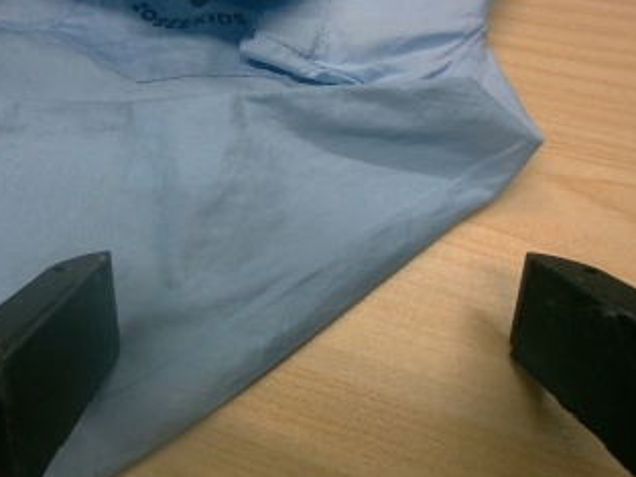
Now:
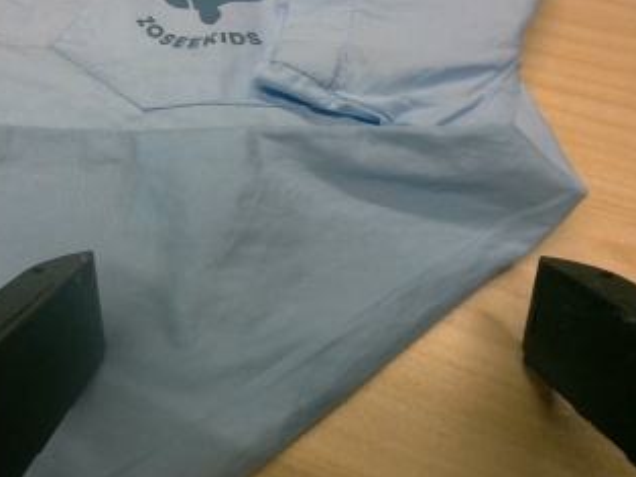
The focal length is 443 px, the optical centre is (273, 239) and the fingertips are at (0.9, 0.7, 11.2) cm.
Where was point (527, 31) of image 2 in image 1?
[493, 1]
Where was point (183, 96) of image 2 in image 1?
[175, 69]
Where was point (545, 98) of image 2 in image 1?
[499, 55]
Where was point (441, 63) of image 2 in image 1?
[412, 32]
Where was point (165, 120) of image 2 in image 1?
[158, 91]
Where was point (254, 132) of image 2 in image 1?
[239, 96]
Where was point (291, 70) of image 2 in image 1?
[273, 42]
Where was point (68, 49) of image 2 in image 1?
[69, 33]
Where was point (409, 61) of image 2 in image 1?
[382, 32]
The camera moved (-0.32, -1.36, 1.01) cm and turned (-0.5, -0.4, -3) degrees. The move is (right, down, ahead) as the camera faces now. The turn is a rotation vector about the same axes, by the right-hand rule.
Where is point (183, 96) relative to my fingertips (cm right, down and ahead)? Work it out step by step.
In image 1: (175, 69)
Lens distortion: small
Corrected for the turn = (175, 69) rotated by (0.5, 0.4, 3) degrees = (187, 60)
Disparity in y = 60 - 96 = -36 px
Pixels from centre = 60 - 239 = -179 px
Depth = (focal length · move down - pixels from centre · move ahead) / disparity = (443 · (-1.36) - (-179) · 1.01) / (-36) = (-602.48 - (-180.79)) / (-36) = -421.69 / (-36) = 11.7 cm
Right of the camera = (x - centre x) · depth / focal length = (183 - 273) · 11.7 / 443 = -2.4 cm
Down from the camera = (y - centre y) · depth / focal length = (96 - 239) · 11.7 / 443 = -3.8 cm
Offset = (right, down, depth) - fingertips = (-2.4, -3.8, 11.7) - (0.9, 0.7, 11.2) = (-3.3, -4.5, 0.5) cm
Between the fingers? no
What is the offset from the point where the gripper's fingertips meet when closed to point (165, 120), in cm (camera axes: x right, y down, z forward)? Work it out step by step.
In image 1: (158, 91)
Lens distortion: small
Corrected for the turn = (158, 91) rotated by (0.5, 0.4, 3) degrees = (169, 81)
Disparity in y = 81 - 120 = -39 px
Pixels from centre = 81 - 239 = -158 px
Depth = (focal length · move down - pixels from centre · move ahead) / disparity = (443 · (-1.36) - (-158) · 1.01) / (-39) = (-602.48 - (-159.58)) / (-39) = -442.9 / (-39) = 11.4 cm
Right of the camera = (x - centre x) · depth / focal length = (165 - 273) · 11.4 / 443 = -2.8 cm
Down from the camera = (y - centre y) · depth / focal length = (120 - 239) · 11.4 / 443 = -3.1 cm
Offset = (right, down, depth) - fingertips = (-2.8, -3.1, 11.4) - (0.9, 0.7, 11.2) = (-3.7, -3.8, 0.2) cm
Between the fingers? no
